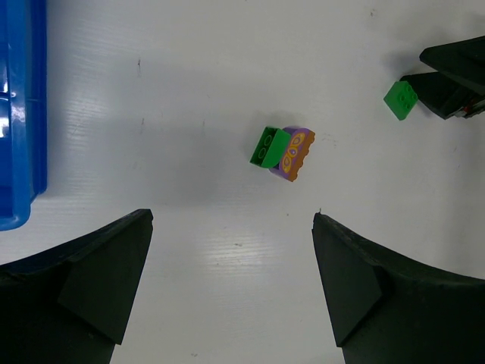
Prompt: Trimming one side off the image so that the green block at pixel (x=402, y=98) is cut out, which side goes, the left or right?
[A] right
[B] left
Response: A

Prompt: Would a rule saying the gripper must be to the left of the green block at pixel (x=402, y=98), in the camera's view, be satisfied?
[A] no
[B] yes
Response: B

